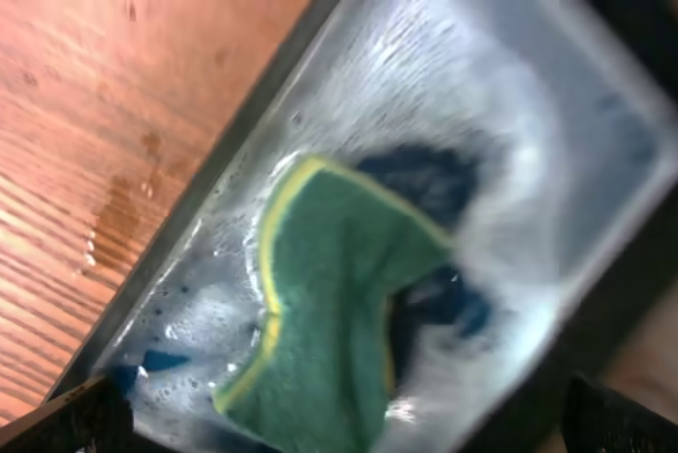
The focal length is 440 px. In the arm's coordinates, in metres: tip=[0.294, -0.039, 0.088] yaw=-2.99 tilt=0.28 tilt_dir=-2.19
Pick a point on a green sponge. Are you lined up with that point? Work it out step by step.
Green sponge: at (350, 244)
Spot straight below the gripper: (303, 288)
Error right in the picture ~ 0.017 m
Error up in the picture ~ 0.017 m
Picture right, in the arm's axes = (cos(yaw), sin(yaw)) = (cos(-2.99), sin(-2.99)) = (-0.989, -0.151)
Picture up, in the arm's axes = (-sin(yaw), cos(yaw)) = (0.151, -0.989)
Move = error right * picture right + error up * picture up = 0.017 * (-0.989, -0.151) + 0.017 * (0.151, -0.989) = (-0.014, -0.019) m
Target = tip + move = (0.294, -0.039) + (-0.014, -0.019) = (0.280, -0.058) m
Length of the move = sqrt((-0.014)**2 + (-0.019)**2) = 0.024 m
Lined up (within 0.02 m)? 0.024 >= 0.02, so no
